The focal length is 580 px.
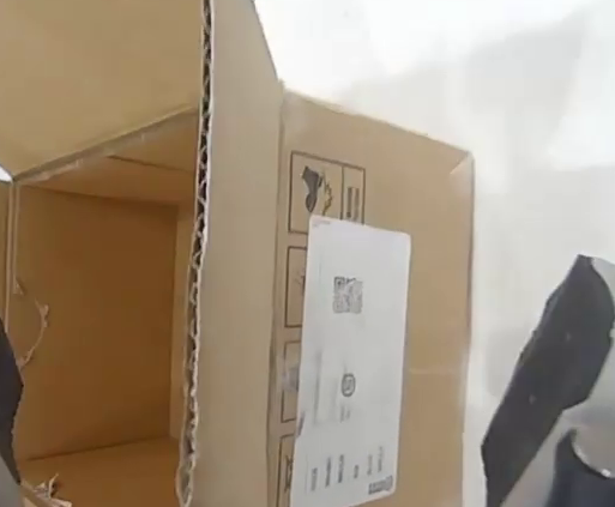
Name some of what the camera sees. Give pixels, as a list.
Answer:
- shipping label (354, 376)

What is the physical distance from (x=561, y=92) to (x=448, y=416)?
0.594ft

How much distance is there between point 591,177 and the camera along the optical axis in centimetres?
29.5

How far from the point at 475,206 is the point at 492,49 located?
0.091 metres

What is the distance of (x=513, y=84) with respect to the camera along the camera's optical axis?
0.327m

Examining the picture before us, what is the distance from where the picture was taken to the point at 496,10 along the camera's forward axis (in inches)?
13.20

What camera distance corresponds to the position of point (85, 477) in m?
0.427

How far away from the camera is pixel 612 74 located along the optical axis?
29.0 cm

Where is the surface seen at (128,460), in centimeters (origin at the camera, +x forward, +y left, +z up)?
(46.8, 15.3, -17.4)

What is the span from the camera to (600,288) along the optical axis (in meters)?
0.097

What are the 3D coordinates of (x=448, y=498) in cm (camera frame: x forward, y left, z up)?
(30.4, -7.4, -13.0)

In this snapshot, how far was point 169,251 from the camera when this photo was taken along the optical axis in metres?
0.533

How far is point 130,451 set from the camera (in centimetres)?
49.2

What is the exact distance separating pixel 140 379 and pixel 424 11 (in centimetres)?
38.5
